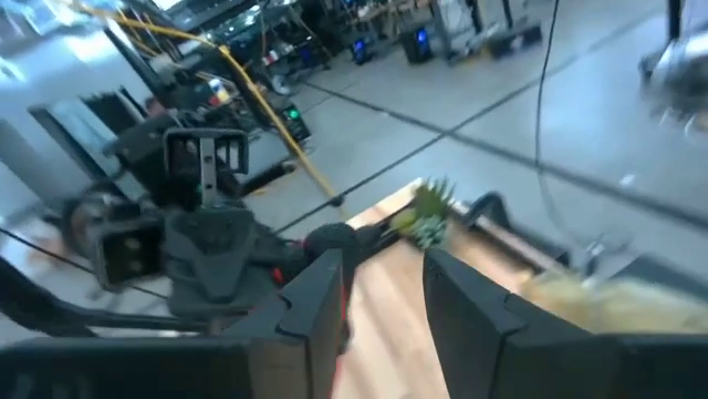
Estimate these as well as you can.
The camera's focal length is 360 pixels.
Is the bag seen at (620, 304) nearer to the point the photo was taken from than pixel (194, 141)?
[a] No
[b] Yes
a
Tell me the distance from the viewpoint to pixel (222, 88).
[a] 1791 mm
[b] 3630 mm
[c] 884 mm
b
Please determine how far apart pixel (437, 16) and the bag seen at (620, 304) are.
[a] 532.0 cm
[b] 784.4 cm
a
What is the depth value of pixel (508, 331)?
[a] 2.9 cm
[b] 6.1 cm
b
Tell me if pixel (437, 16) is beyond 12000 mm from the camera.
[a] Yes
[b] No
b
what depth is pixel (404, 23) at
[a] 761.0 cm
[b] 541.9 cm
b
